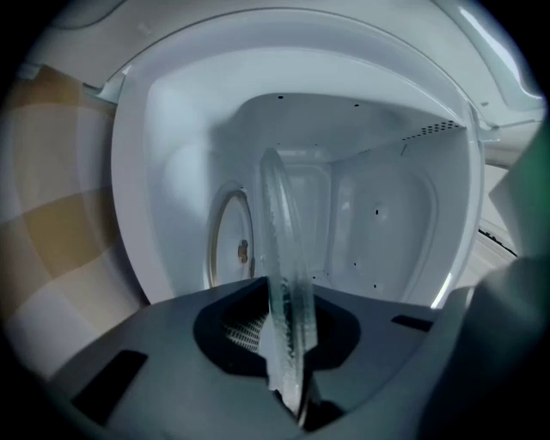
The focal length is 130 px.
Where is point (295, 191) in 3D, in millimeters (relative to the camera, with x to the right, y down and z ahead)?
(45, -62, 292)

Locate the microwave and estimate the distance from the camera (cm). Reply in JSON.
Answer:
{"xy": [379, 214], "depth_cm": 15.7}

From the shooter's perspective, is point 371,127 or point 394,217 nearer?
point 371,127

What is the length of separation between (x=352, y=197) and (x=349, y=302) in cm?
21.0

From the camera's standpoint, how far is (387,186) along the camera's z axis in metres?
0.129

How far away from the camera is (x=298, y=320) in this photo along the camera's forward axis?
2.73 inches

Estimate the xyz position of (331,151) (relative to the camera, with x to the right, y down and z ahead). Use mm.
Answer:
(96, -114, 199)

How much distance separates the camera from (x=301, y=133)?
0.143m

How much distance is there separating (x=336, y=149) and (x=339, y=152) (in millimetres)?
14

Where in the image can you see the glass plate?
(280, 232)

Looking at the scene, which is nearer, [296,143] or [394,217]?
[394,217]

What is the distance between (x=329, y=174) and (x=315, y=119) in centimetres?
18.9

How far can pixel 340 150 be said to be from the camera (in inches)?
7.05

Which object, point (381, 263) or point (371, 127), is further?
point (381, 263)

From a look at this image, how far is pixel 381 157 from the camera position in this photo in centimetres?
12.1

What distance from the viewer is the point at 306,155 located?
233mm

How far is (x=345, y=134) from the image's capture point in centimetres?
12.4

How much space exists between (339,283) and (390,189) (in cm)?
22.5

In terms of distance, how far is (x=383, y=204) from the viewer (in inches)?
5.70
